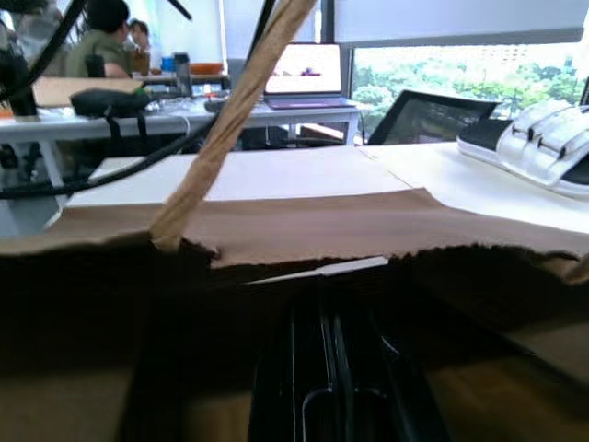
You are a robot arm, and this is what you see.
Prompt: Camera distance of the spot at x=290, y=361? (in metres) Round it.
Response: 0.07 m.

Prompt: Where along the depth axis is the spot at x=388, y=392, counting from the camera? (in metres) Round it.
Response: 0.06 m.

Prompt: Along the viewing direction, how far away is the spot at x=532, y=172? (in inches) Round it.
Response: 17 in.

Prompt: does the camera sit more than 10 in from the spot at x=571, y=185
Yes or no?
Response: Yes.

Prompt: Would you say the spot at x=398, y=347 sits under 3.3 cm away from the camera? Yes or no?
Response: No.

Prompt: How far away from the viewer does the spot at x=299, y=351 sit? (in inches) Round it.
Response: 3 in.

